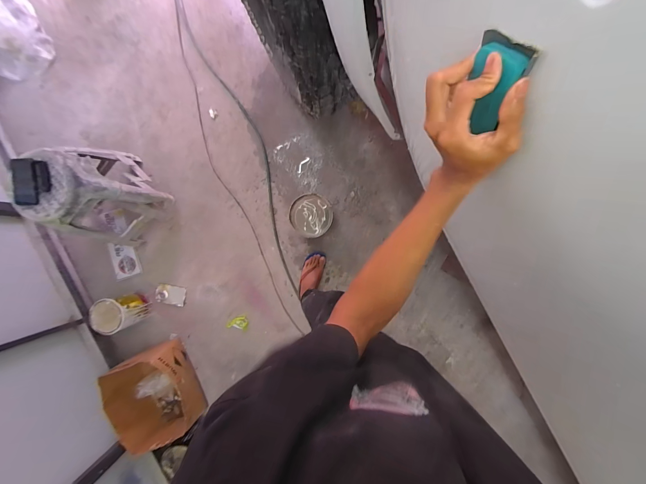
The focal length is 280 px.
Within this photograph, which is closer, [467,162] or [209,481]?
[209,481]

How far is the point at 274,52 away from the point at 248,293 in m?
1.202

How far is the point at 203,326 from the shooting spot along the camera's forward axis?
154.9 cm

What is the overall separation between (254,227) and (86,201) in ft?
2.309

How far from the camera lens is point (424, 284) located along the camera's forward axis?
1.488 m

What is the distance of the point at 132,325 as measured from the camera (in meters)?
1.479

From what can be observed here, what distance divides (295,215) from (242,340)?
743 millimetres

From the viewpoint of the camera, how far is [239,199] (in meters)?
1.551

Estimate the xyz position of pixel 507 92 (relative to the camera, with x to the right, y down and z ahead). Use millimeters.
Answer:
(176, -143, 268)

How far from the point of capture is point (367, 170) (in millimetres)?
1477

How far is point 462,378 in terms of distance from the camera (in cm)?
151.0

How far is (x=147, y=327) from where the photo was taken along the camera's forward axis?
5.096ft

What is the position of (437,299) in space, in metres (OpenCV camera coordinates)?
(0.600, 0.304, 1.480)

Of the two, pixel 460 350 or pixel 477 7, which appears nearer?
pixel 477 7

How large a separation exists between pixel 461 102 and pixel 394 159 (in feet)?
4.011

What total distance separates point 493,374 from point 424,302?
0.537m

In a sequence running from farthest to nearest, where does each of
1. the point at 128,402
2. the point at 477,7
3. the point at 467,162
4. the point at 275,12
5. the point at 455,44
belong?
1. the point at 128,402
2. the point at 275,12
3. the point at 455,44
4. the point at 477,7
5. the point at 467,162

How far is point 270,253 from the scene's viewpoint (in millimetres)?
1530

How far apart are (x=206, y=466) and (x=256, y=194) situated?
4.714 feet

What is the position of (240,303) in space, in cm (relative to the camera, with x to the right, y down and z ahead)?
(-45.1, 33.3, 153.8)

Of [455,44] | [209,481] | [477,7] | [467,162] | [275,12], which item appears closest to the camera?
[209,481]

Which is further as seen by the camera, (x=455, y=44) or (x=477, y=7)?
(x=455, y=44)

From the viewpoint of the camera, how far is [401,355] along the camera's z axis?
1.466ft
